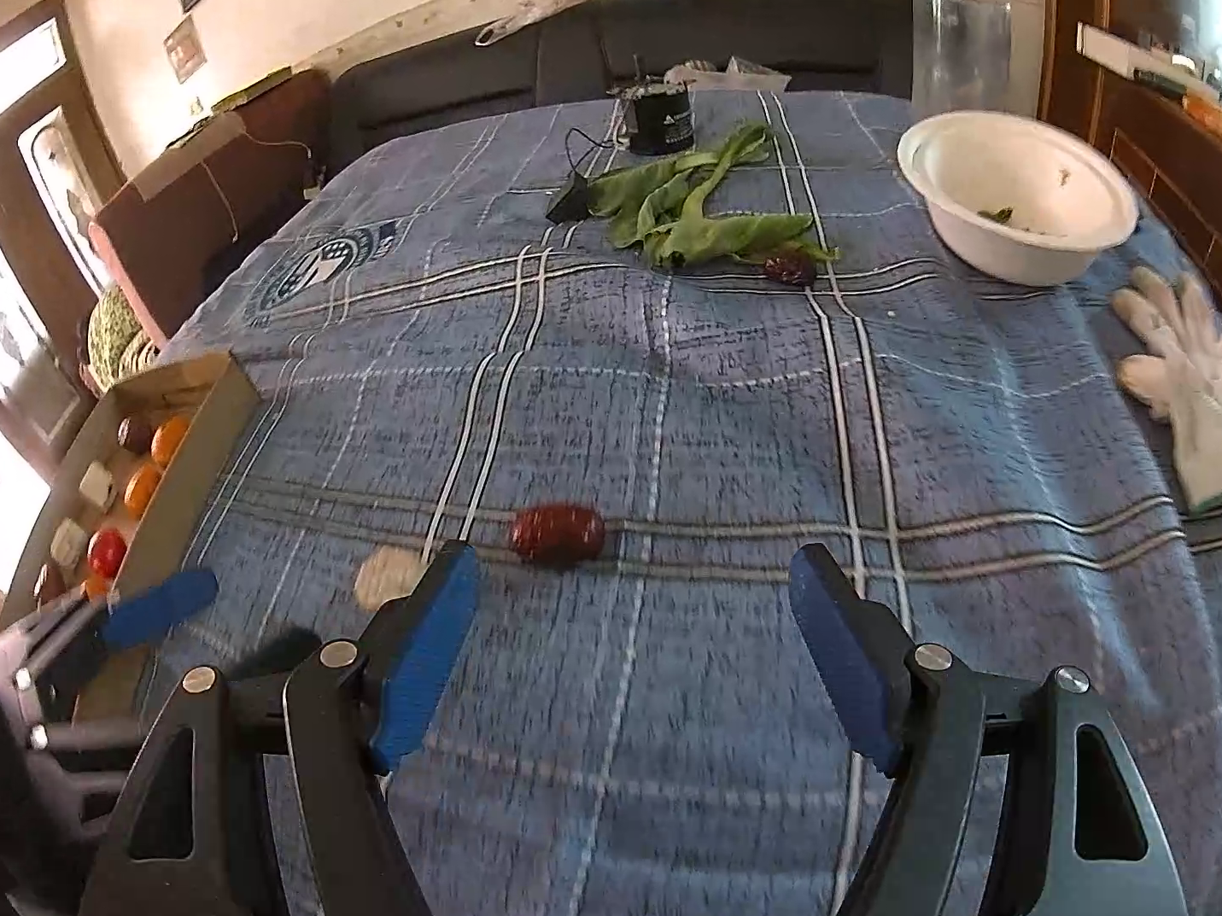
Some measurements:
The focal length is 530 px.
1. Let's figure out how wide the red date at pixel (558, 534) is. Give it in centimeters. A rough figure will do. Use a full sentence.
Measured across, the red date at pixel (558, 534) comes to 2 cm.
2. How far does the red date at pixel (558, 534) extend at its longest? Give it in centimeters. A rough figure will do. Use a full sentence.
Along its longest axis, the red date at pixel (558, 534) measures 3 cm.
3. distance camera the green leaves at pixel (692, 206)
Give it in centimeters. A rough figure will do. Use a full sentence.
The image puts the green leaves at pixel (692, 206) at a depth of 31 cm.
